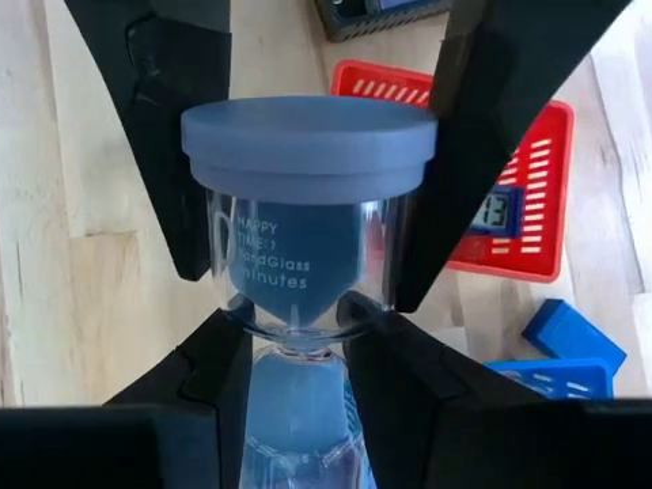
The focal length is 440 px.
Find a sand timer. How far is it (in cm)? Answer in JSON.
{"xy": [304, 258], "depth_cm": 7.2}
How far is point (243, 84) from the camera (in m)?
0.313
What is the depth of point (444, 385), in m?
0.062
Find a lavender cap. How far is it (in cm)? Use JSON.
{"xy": [304, 143], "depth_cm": 5.9}
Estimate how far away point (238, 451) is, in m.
0.082
